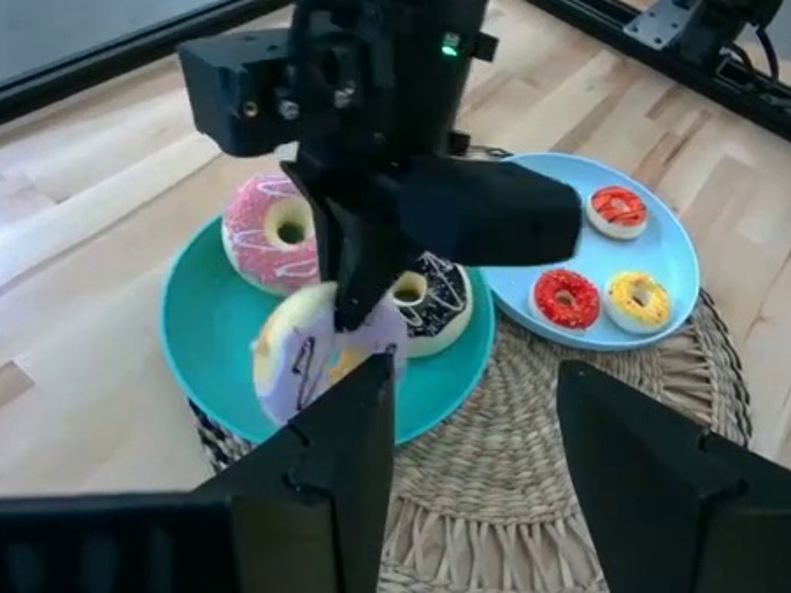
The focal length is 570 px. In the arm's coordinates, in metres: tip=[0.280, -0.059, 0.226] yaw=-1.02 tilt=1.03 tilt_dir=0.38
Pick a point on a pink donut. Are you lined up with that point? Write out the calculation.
Pink donut: pixel (279, 227)
Going straight down, the gripper lands at: (334, 588)
Gap right in the picture ≈ -0.060 m
Gap up in the picture ≈ 0.186 m
Picture right, in the arm's axes = (cos(yaw), sin(yaw)) = (cos(-1.02), sin(-1.02)) = (0.523, -0.852)
Picture up, in the arm's axes = (-sin(yaw), cos(yaw)) = (0.852, 0.523)
Move = gap right × picture right + gap up × picture up = -0.060 × (0.523, -0.852) + 0.186 × (0.852, 0.523) = (0.127, 0.148) m
Goal = tip + move = (0.280, -0.059) + (0.127, 0.148) = (0.407, 0.089) m
Length of the move = √(0.127² + 0.148²) = 0.195 m
Lined up (within 0.02 m)? 0.195 ≥ 0.02, so no
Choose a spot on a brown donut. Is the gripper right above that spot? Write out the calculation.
Brown donut: pixel (441, 300)
Going straight down, the gripper lands at: (334, 588)
Gap right in the picture ≈ 0.042 m
Gap up in the picture ≈ 0.149 m
Picture right, in the arm's axes = (cos(yaw), sin(yaw)) = (cos(-1.02), sin(-1.02)) = (0.523, -0.852)
Picture up, in the arm's axes = (-sin(yaw), cos(yaw)) = (0.852, 0.523)
Move = gap right × picture right + gap up × picture up = 0.042 × (0.523, -0.852) + 0.149 × (0.852, 0.523) = (0.149, 0.042) m
Goal = tip + move = (0.280, -0.059) + (0.149, 0.042) = (0.429, -0.017) m
Length of the move = √(0.149² + 0.042²) = 0.155 m
Lined up (within 0.02 m)? 0.155 ≥ 0.02, so no
